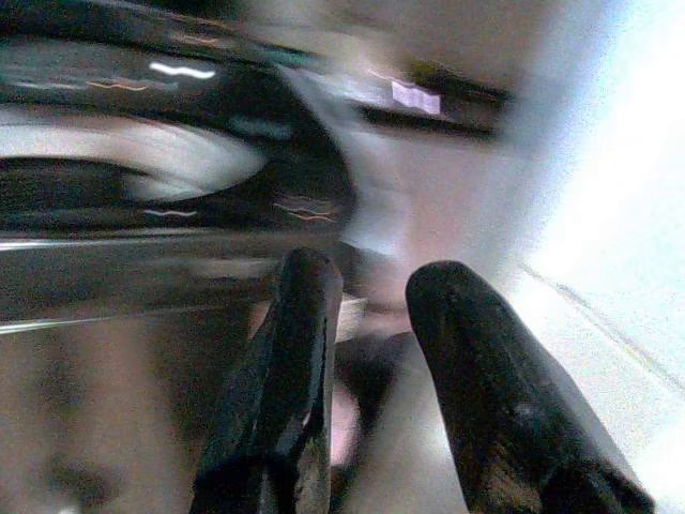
Of the spot at [568, 397] and the spot at [529, 281], the lower depth value goes to the spot at [568, 397].
The straight-line distance between the spot at [603, 187] and the spot at [598, 350] is 3.8 inches.
The camera's distance to the spot at [440, 329] comes out to 3.2 inches.
